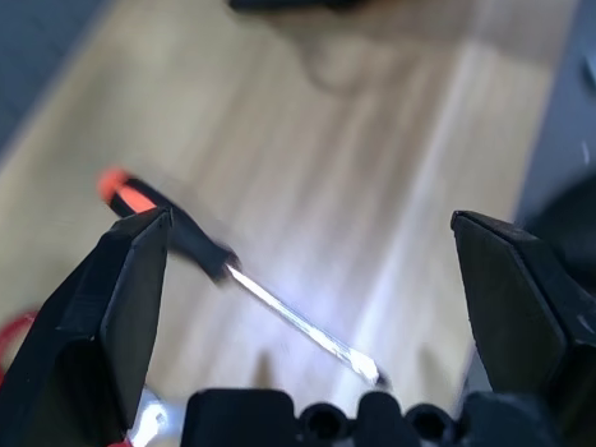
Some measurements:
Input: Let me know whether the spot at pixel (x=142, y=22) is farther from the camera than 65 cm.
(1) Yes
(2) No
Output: 2
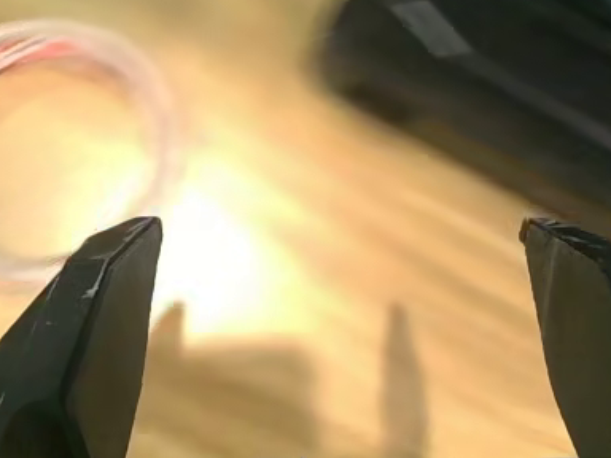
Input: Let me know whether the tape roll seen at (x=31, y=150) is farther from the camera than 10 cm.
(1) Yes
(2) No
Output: 1
